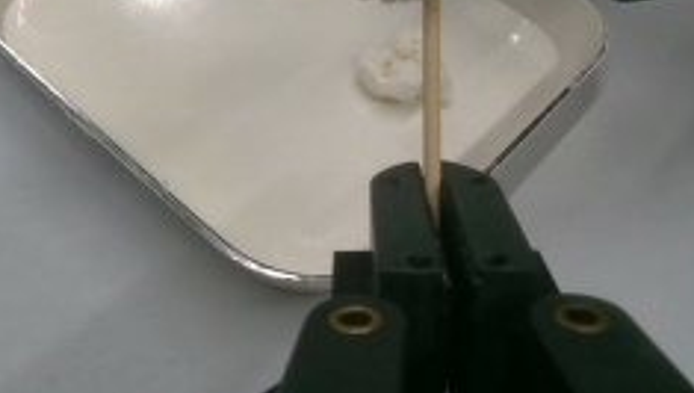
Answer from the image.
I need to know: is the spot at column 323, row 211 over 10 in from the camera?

no

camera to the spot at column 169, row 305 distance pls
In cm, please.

14.1 cm

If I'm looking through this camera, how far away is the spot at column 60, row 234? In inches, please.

5.8 in

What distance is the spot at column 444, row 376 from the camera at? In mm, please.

79 mm

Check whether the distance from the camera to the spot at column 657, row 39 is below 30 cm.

yes

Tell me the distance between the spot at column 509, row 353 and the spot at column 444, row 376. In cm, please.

1.0 cm

